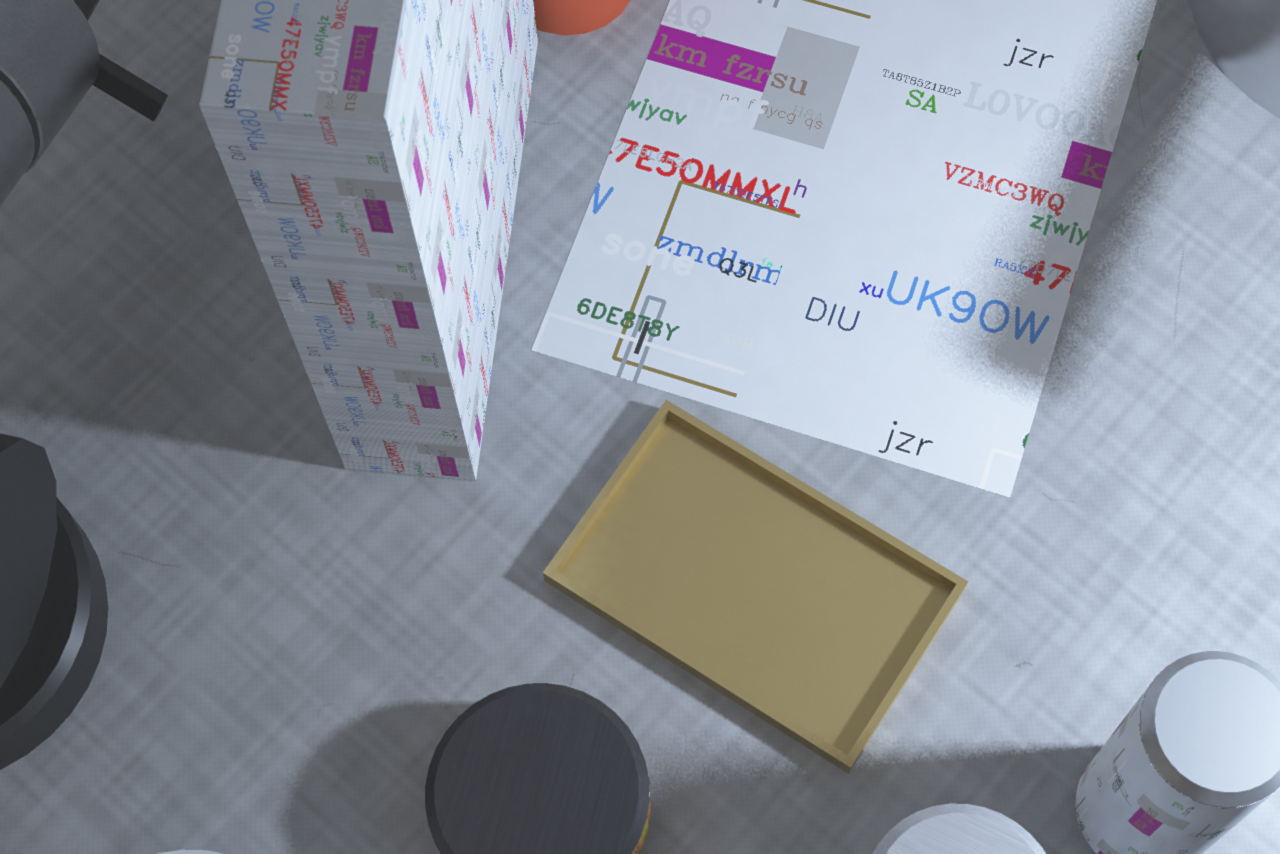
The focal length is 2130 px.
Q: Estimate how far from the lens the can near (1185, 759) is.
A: 70.0 centimetres
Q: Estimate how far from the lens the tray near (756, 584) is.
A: 86.3 centimetres
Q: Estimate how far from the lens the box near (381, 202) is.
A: 66.2 centimetres
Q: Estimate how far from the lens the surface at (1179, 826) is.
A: 73.2 centimetres
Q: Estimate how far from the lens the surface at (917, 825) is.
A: 70.5 centimetres
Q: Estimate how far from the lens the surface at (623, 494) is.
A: 87.8 centimetres
